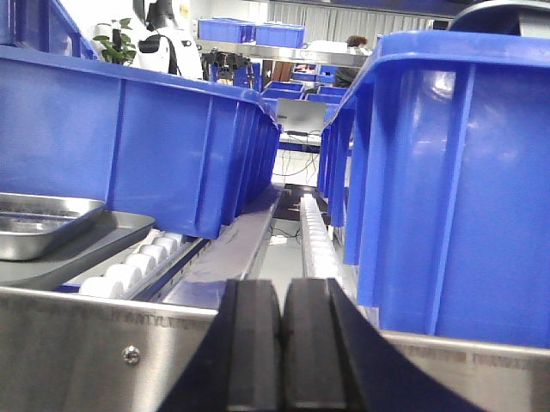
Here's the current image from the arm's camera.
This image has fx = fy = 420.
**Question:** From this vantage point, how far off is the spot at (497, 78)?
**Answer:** Looks like 21.3 cm.

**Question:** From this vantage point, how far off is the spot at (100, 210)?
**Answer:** Looks like 43.9 cm.

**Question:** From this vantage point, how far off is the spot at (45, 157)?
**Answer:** Looks like 47.7 cm.

